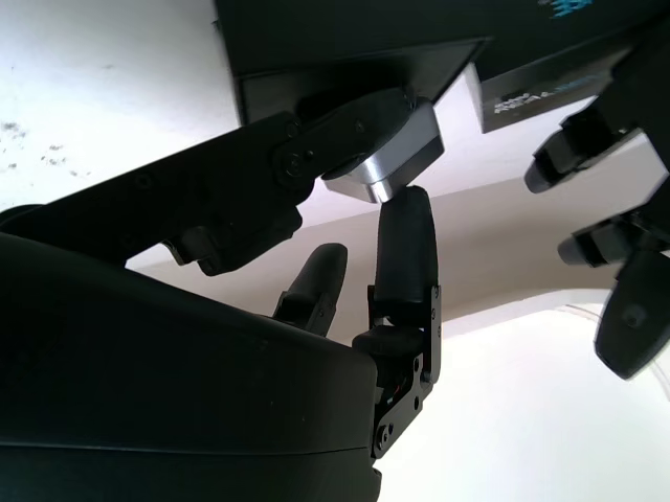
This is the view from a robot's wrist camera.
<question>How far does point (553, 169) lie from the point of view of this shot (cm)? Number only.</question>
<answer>25.4</answer>
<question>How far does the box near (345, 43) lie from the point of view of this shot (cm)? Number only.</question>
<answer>12.8</answer>
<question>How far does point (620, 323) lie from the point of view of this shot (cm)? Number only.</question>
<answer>16.0</answer>
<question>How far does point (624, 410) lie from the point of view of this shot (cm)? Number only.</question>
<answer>112.4</answer>
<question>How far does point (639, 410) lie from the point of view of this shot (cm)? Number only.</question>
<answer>112.1</answer>
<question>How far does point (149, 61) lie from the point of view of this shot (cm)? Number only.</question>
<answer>16.5</answer>
